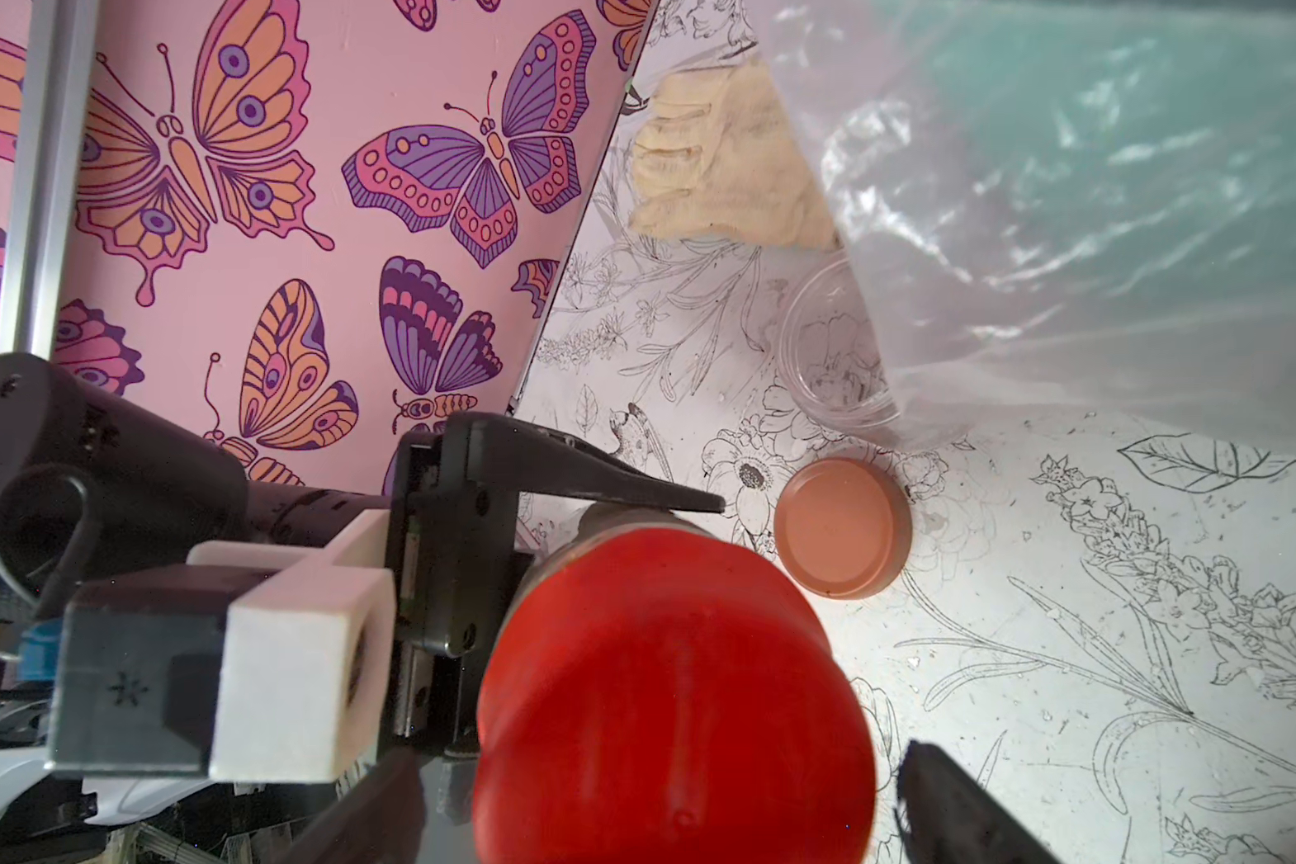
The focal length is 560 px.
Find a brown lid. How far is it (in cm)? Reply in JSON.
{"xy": [840, 527], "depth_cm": 34.1}
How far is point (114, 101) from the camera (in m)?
0.41
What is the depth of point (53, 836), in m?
0.34
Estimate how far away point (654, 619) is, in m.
0.08
